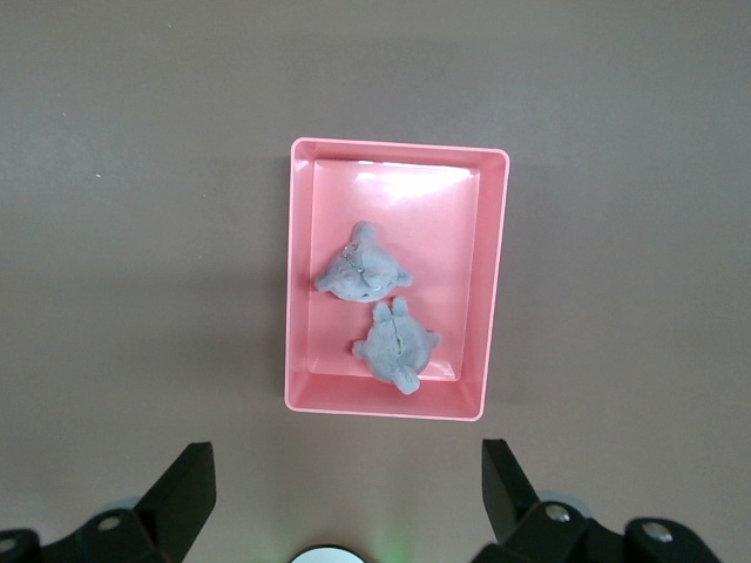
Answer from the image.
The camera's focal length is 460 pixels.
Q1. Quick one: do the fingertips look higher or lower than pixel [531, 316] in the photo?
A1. lower

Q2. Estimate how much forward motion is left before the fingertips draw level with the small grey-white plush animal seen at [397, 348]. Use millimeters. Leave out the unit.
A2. 397

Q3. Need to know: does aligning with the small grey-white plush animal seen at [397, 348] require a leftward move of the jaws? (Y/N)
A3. N

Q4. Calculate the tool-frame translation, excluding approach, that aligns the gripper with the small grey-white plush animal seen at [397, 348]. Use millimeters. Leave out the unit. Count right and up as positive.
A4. (38, -68)

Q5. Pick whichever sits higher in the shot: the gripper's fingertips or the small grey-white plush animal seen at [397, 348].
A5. the small grey-white plush animal seen at [397, 348]

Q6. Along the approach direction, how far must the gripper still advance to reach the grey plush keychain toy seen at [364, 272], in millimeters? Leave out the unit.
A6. 394

